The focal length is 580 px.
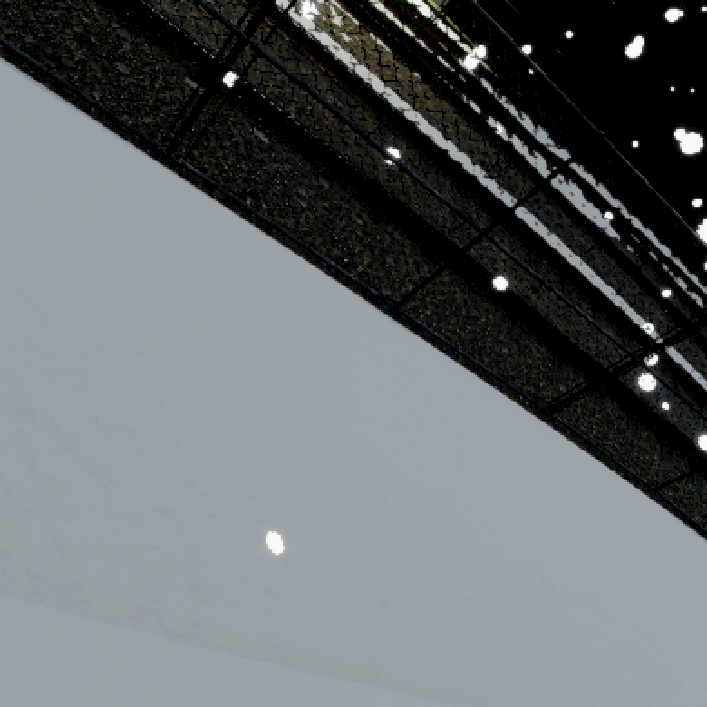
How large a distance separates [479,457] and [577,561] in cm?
115

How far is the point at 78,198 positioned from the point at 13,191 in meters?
0.34

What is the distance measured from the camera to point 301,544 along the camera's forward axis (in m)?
3.15

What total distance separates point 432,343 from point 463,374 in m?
0.41

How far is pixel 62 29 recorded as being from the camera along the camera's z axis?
12.8 ft

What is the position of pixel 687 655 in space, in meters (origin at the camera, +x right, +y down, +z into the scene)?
(2.87, 2.57, 5.04)

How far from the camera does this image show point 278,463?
10.7ft

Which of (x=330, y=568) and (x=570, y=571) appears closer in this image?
(x=330, y=568)

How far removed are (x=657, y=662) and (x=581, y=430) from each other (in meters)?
2.12

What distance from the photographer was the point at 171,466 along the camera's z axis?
2870mm

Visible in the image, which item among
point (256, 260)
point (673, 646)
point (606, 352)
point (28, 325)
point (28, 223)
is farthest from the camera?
point (606, 352)

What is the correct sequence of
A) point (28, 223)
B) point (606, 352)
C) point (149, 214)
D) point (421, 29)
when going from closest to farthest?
point (28, 223) < point (149, 214) < point (606, 352) < point (421, 29)

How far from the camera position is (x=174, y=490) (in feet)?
9.35

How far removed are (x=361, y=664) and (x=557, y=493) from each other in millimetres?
2596

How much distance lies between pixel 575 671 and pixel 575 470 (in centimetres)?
192

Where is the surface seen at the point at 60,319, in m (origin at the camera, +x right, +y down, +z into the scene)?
(-1.40, -0.17, 2.85)

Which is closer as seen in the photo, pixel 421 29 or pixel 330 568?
pixel 330 568

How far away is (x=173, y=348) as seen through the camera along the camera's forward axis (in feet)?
10.5

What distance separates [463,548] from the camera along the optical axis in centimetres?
388

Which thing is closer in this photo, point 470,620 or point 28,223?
point 28,223

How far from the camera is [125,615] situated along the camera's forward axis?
2608 millimetres

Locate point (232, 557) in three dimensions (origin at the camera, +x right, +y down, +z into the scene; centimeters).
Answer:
(-58, 98, 292)

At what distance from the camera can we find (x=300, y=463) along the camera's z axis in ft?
11.0
